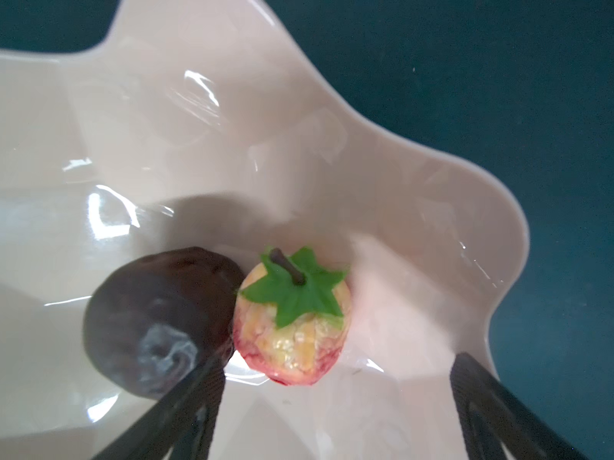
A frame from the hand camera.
**Tell me how much more distant pixel column 543, row 304 is than pixel column 134, row 263.**
approx. 2.2 centimetres

**What depth would a depth sensor at the camera report for pixel column 495, row 125?**
approx. 12.1 centimetres

**please estimate depth for pixel column 300, row 375**
approx. 9.8 centimetres

**I need the actual distance from pixel column 495, row 125 to pixel column 543, row 304, not the on-screen one.**
approx. 9.7 centimetres

**pixel column 539, row 424 further from lens than pixel column 122, row 54**
no

**Looking at this photo, what's the depth of pixel column 66, row 421?**
approx. 14.0 centimetres

**From pixel column 134, row 263, how far is pixel column 122, row 54?**
approx. 7.1 centimetres

